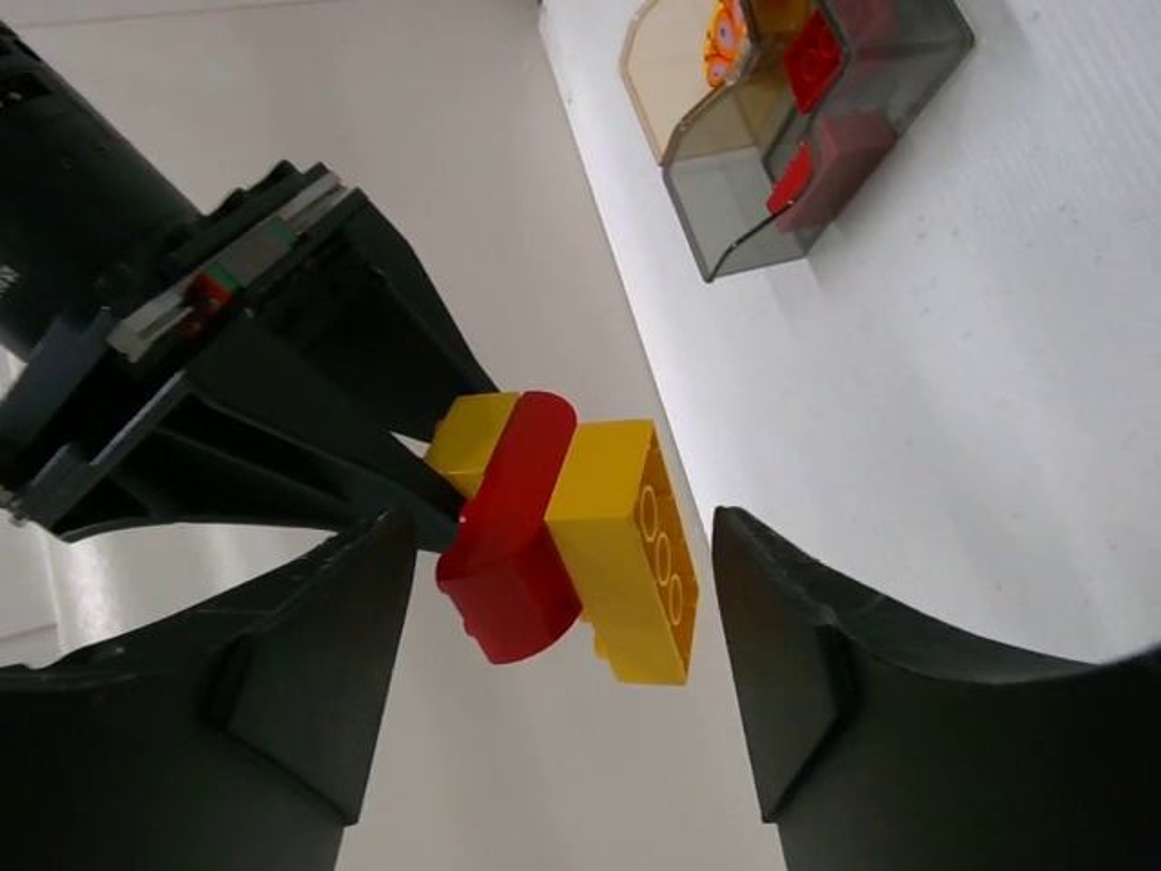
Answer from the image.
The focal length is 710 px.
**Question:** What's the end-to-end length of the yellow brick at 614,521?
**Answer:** ~6.8 cm

